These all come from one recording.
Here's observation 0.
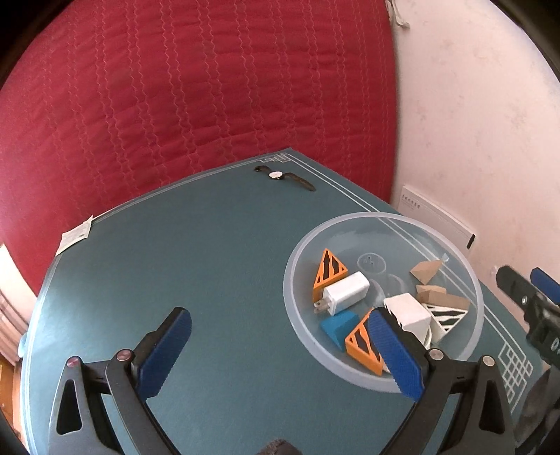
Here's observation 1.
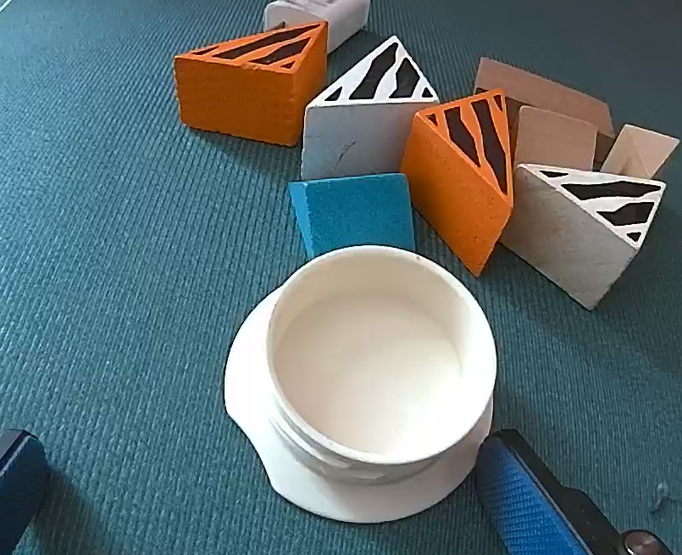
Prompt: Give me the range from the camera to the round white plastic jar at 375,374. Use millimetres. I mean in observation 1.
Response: About 107 millimetres.

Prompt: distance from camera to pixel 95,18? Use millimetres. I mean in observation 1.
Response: About 222 millimetres.

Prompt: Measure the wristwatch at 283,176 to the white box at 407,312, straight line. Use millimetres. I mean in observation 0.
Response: Just about 364 millimetres.

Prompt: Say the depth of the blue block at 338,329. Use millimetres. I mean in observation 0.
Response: Its depth is about 178 millimetres.

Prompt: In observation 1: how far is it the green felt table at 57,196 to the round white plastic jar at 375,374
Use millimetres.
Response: The distance is about 116 millimetres.

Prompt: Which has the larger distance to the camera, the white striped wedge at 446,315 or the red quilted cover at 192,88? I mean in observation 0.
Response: the red quilted cover

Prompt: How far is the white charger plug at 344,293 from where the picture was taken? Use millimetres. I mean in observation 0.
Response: 191 millimetres.

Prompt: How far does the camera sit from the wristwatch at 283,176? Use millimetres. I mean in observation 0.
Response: The camera is 438 millimetres from the wristwatch at 283,176.

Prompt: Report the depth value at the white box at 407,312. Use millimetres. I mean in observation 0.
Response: About 154 millimetres.

